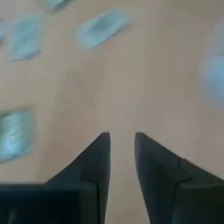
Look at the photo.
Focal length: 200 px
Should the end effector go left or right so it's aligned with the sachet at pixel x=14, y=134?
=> Confirmed: left.
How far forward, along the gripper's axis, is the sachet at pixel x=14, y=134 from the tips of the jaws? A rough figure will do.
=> Around 9 centimetres to go.
